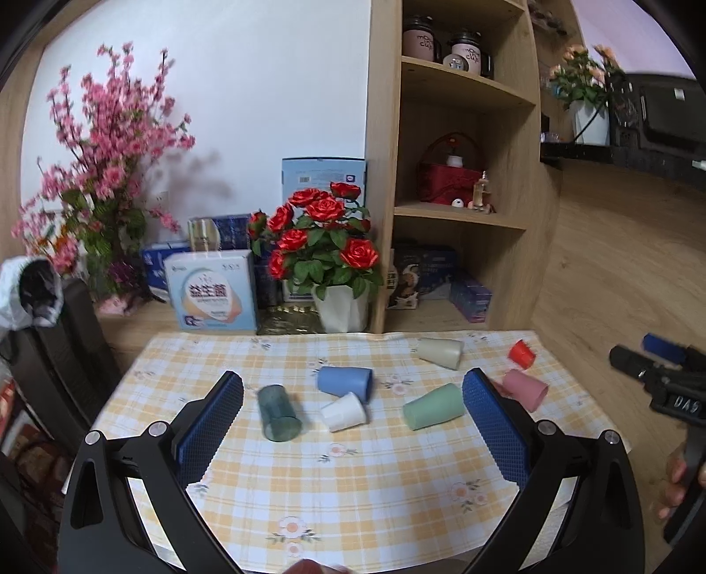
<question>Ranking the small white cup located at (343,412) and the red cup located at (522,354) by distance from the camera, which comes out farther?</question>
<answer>the red cup</answer>
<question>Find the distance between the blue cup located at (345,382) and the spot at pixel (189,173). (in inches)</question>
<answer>36.1 inches</answer>
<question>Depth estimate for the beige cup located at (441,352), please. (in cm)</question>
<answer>61.4 centimeters</answer>
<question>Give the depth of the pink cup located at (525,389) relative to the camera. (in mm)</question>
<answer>477 millimeters</answer>
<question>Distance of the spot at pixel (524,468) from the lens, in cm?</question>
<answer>5.6 centimeters</answer>
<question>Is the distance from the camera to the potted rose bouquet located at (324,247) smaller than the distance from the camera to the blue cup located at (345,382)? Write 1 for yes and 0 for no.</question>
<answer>0</answer>
